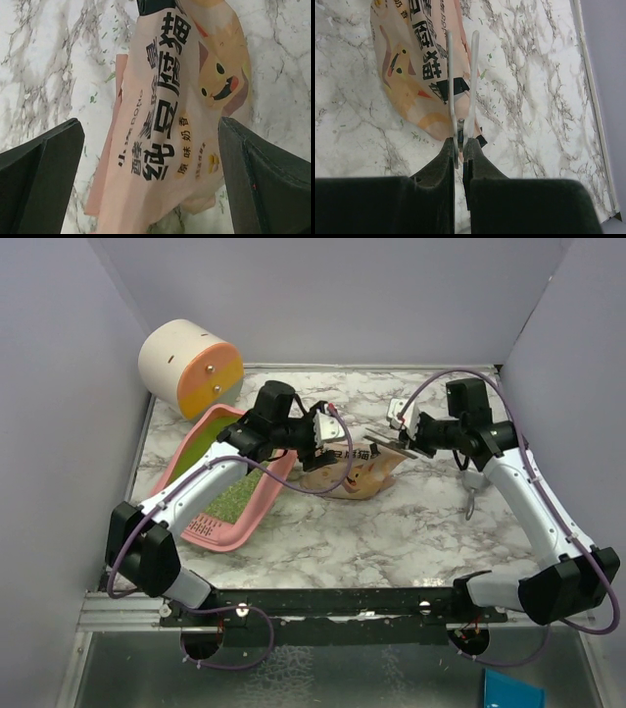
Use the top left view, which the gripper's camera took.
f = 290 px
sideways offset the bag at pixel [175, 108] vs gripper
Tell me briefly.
I'd say 1.6 centimetres right.
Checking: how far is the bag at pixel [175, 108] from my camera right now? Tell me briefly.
20.7 centimetres from the camera.
